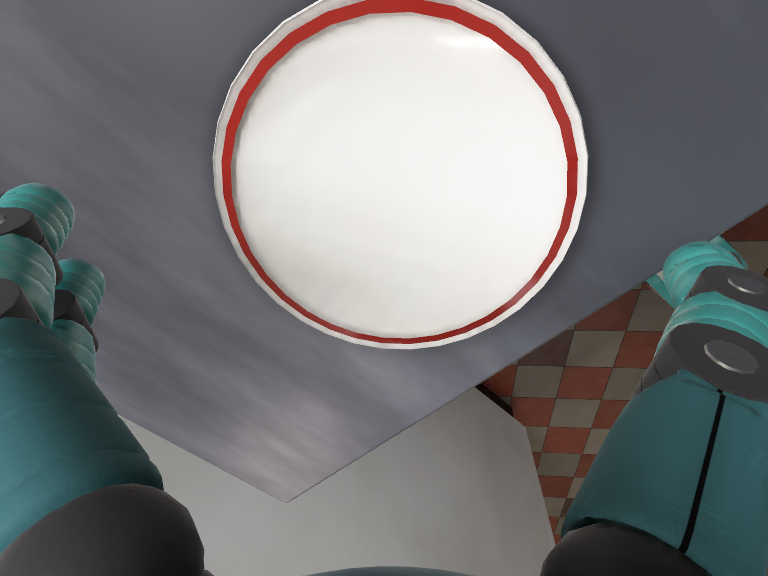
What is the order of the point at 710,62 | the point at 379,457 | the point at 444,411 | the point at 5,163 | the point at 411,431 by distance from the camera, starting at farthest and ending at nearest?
the point at 444,411 → the point at 411,431 → the point at 379,457 → the point at 5,163 → the point at 710,62

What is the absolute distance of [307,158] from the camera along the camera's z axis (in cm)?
15.4

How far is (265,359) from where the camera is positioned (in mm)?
226

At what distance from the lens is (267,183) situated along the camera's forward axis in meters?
0.157

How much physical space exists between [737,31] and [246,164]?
17.1cm

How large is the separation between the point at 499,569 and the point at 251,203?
2.998ft

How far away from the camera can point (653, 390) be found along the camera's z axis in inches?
2.79

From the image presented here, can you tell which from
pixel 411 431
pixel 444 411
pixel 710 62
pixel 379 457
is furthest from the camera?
pixel 444 411

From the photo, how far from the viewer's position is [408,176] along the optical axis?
155 mm

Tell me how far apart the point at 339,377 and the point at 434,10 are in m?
0.177

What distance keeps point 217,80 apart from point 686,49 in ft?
0.533

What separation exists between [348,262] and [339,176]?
38 mm

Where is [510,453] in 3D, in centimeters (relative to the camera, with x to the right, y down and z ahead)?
(34.9, 45.7, 111.2)

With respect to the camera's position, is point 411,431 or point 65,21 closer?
point 65,21

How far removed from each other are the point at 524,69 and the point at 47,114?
18.3 centimetres

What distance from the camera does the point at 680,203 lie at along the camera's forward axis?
0.160m

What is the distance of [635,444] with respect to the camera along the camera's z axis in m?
0.061

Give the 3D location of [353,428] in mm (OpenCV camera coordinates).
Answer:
(-19, 88, 252)

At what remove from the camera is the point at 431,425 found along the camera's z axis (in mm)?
935

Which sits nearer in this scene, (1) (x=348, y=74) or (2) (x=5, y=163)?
(1) (x=348, y=74)

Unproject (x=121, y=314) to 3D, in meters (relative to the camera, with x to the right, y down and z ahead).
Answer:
(-0.141, 0.014, 0.216)

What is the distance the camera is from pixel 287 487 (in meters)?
0.295

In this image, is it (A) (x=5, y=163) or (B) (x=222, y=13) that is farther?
(A) (x=5, y=163)
